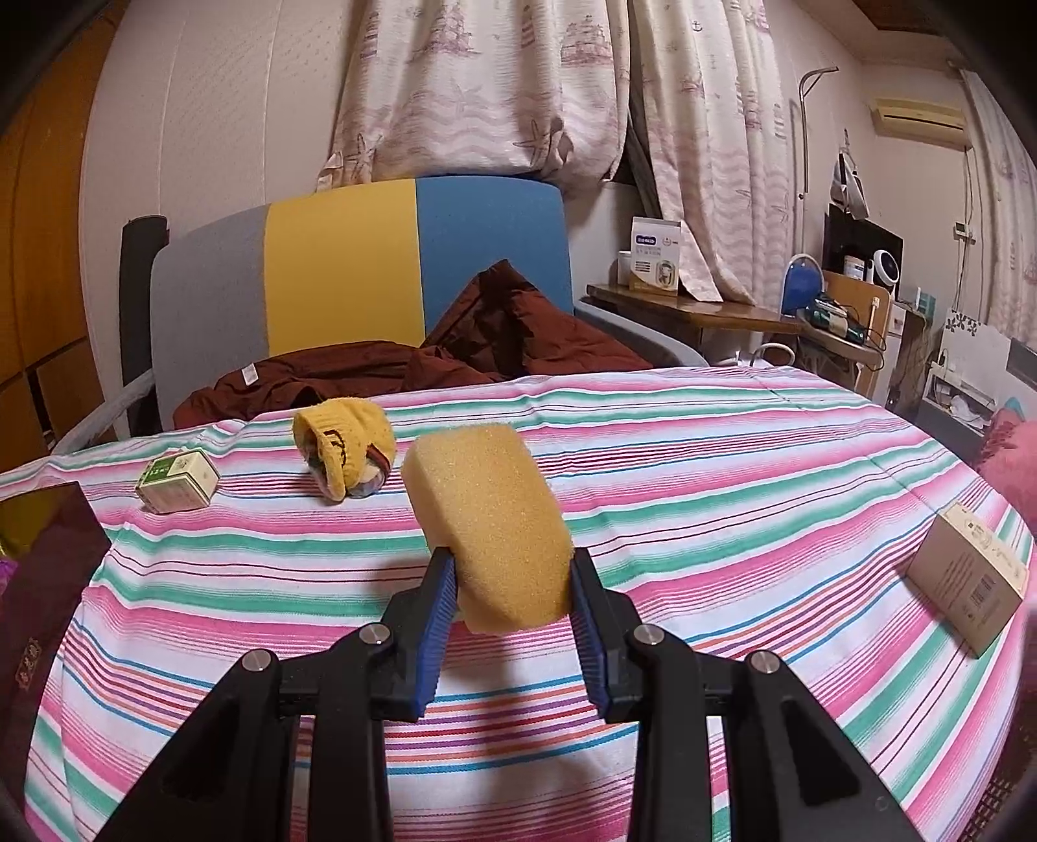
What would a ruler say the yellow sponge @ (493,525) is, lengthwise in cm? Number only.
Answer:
6
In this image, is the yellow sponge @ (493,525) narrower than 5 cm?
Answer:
yes
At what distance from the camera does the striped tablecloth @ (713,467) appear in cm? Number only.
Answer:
28
